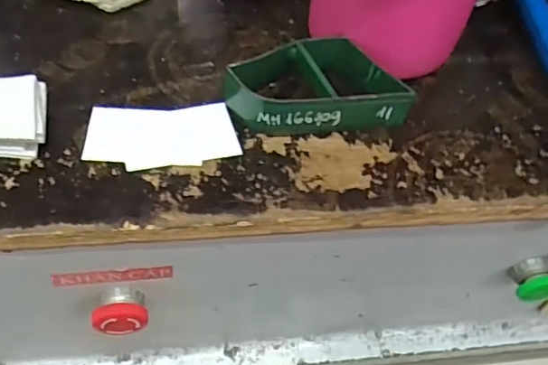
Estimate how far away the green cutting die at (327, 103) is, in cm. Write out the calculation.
Edges: (224, 101), (406, 84)
Actual span ≈ 12.8 cm
Span in the image = √((406 - 224)² + (101 - 84)²) = 183 px
Focal length ≈ 550 px
Distance = focal length · actual span / span in the image = 550 · 12.8 / 183 = 38.5 cm
